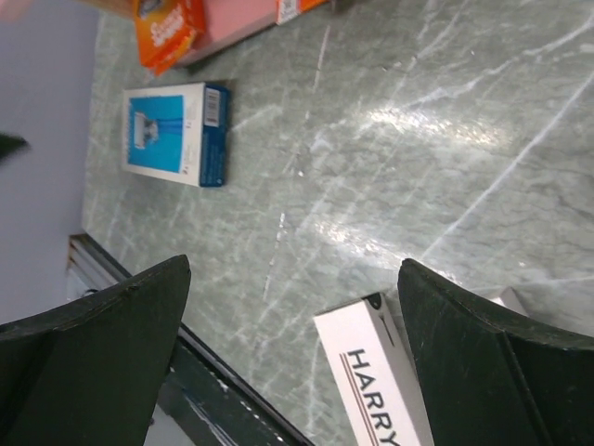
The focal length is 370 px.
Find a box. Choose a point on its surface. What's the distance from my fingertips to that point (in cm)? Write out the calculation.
Where the fingertips would meet: at (290, 266), depth ≈ 14.9 cm
Box: at (174, 127), depth ≈ 43.2 cm
Ahead = object depth - fingertip depth = 43.2 - 14.9 = 28.3 cm
Right of the fingertips ≈ -14.9 cm
Down from the fingertips ≈ -12.9 cm
Distance = √(ahead² + right² + down²) = √(28.3² + (-14.9)² + (-12.9)²) = 34.5 cm
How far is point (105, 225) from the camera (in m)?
0.65
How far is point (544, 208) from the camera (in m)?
0.23
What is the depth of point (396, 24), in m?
0.29
